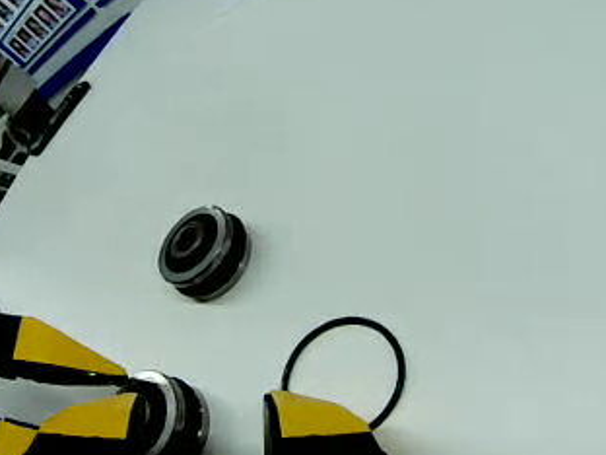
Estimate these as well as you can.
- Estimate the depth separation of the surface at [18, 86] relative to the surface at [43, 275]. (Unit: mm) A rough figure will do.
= 1616
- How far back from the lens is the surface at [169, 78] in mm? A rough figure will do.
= 378
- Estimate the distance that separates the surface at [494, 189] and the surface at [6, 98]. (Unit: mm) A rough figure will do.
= 2532
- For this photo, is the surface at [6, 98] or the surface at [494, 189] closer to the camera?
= surface at [494, 189]
